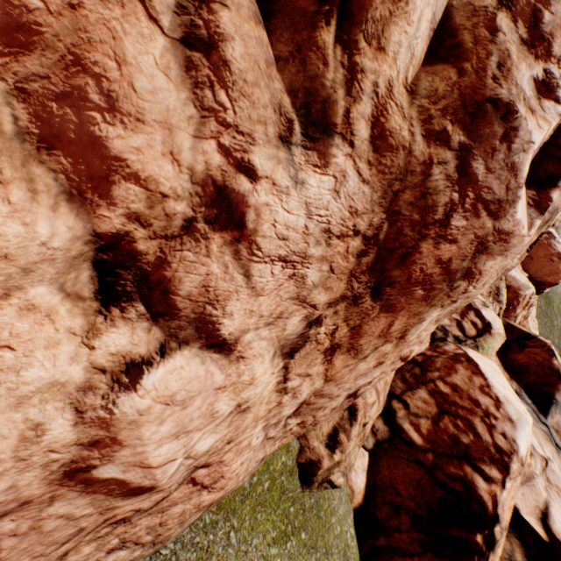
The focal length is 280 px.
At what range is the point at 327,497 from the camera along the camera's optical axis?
13.6 ft

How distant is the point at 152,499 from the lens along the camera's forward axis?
2295mm

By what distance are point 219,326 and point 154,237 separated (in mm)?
639

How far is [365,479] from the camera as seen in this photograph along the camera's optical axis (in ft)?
16.4

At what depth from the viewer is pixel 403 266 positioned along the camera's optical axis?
205 cm

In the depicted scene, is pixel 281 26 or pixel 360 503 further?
pixel 360 503

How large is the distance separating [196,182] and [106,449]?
157 cm

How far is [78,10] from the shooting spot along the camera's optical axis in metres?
1.20

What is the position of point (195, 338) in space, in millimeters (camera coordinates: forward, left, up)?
(1752, 528, -364)

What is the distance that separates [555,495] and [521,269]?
9.82 metres

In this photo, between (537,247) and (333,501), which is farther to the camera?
(537,247)

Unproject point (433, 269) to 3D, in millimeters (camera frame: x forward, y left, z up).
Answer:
(2145, -1169, 84)

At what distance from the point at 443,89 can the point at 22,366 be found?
3003 mm

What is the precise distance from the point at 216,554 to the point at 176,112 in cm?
412

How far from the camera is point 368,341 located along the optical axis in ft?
8.41

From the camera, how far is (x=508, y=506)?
15.9 feet

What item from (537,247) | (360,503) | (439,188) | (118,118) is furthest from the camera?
(537,247)

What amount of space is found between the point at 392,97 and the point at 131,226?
1850 mm

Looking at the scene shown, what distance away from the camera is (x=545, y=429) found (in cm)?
848

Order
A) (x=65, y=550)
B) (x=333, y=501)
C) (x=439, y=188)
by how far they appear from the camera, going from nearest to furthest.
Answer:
(x=439, y=188), (x=65, y=550), (x=333, y=501)

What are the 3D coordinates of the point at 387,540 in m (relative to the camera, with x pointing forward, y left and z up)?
(4.68, -1.78, -4.33)

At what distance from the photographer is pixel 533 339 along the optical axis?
10.3 m

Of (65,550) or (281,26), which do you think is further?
(65,550)
